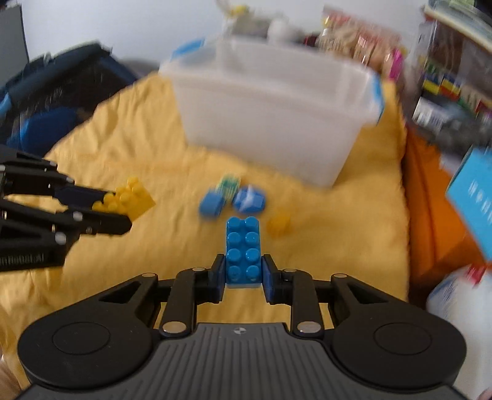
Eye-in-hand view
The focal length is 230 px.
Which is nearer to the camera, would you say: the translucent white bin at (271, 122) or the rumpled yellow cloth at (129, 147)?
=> translucent white bin
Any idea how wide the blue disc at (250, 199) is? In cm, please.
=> 3.6
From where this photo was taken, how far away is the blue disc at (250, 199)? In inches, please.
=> 10.3
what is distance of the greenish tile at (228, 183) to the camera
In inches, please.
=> 10.7
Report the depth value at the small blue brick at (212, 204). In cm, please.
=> 25.0
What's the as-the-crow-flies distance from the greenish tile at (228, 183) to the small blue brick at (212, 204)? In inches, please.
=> 1.5
